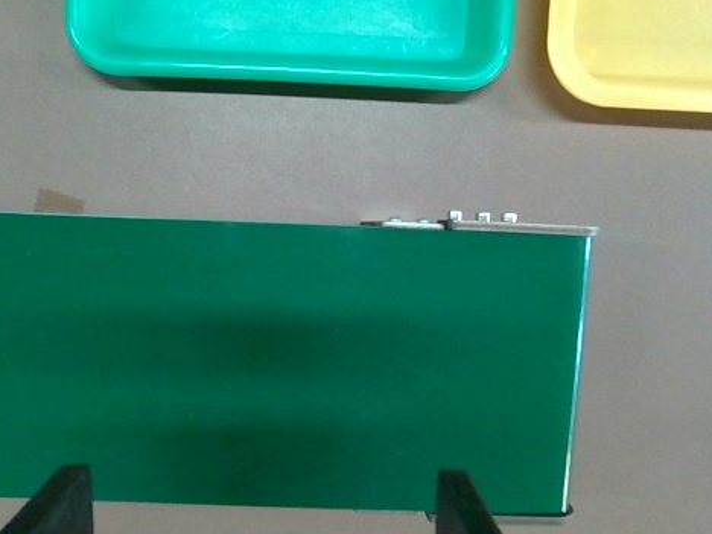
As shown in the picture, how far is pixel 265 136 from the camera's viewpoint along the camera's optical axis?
1.176 feet

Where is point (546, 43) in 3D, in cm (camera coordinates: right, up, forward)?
(10.7, 12.7, 34.2)

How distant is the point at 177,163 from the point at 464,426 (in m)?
0.23

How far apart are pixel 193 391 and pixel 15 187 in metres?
0.18

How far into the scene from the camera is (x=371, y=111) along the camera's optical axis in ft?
1.19

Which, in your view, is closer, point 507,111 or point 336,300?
point 336,300

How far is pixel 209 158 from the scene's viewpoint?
1.169ft

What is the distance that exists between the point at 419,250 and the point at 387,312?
0.04 metres

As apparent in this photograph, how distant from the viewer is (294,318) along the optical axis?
0.978 ft

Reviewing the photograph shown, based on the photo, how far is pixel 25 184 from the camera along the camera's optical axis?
1.139 ft

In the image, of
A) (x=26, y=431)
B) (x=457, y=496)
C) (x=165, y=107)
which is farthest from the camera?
(x=165, y=107)

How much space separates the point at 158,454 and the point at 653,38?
37.6 centimetres

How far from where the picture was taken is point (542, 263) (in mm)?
311

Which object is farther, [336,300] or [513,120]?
[513,120]

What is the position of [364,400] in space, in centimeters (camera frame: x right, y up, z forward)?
(0.4, -6.9, 30.6)

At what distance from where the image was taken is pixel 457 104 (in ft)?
1.21

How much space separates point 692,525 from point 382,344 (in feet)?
0.89

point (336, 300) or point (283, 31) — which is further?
point (283, 31)

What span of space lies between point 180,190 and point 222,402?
13.7cm

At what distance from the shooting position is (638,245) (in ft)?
1.27

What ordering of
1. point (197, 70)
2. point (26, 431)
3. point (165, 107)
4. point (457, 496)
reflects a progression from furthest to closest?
point (165, 107) → point (197, 70) → point (26, 431) → point (457, 496)

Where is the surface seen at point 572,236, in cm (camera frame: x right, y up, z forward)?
(11.1, 1.6, 31.2)

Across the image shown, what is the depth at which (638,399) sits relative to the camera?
1.303 feet
